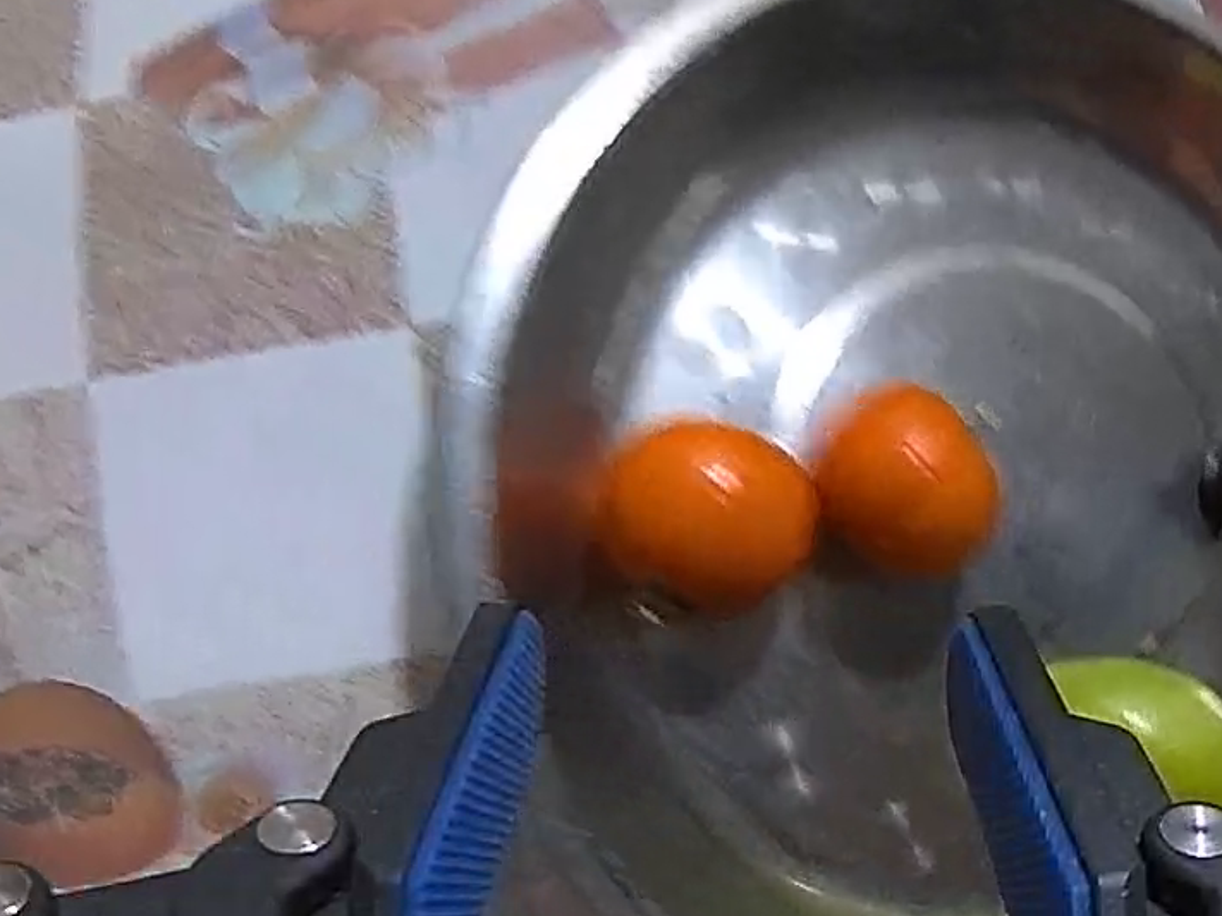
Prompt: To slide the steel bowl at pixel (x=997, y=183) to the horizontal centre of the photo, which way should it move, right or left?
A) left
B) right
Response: A)

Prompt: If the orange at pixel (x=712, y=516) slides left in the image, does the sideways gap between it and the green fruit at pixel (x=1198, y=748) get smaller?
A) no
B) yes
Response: A)

